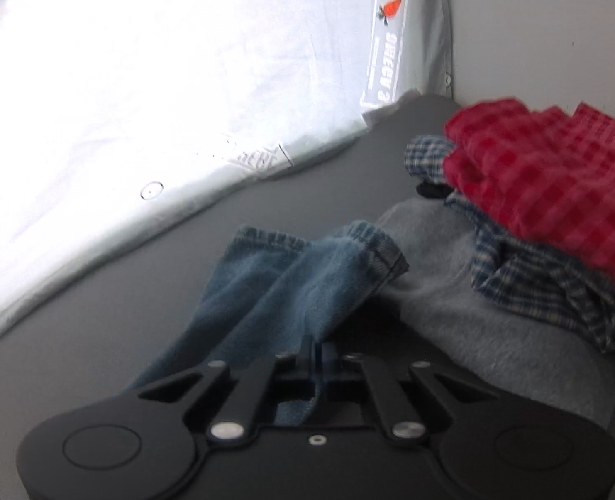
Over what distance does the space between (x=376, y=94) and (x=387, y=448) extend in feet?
1.617

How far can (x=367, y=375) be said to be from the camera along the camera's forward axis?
80mm

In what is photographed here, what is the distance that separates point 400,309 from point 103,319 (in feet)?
0.888

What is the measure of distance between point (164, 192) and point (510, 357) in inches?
15.43

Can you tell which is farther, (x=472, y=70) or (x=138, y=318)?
(x=472, y=70)

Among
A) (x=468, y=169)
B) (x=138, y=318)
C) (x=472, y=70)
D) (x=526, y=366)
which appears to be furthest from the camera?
(x=472, y=70)

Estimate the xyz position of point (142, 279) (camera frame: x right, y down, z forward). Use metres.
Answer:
(-0.174, 0.029, 0.287)

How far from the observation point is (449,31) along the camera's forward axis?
1.240 feet

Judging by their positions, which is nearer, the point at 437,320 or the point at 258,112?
the point at 437,320

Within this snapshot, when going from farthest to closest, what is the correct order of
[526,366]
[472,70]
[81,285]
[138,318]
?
[472,70] > [81,285] > [138,318] > [526,366]

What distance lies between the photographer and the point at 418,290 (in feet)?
0.607

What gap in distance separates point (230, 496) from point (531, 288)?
0.175 meters

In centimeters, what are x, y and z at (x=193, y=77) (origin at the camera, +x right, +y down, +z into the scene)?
(-13.2, -19.8, 29.2)

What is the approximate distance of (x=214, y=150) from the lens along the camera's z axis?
366 millimetres

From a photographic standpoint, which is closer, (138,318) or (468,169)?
(468,169)

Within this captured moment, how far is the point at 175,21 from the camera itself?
0.237 metres

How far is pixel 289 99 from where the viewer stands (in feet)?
1.229

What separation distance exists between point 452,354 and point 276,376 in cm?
12.0

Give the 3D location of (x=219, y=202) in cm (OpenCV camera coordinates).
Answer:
(-11.5, -6.3, 38.4)

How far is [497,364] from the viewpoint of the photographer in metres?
0.131

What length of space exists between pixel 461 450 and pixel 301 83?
417 millimetres

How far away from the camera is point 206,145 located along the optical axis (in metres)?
0.355

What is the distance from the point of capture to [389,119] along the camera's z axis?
452mm
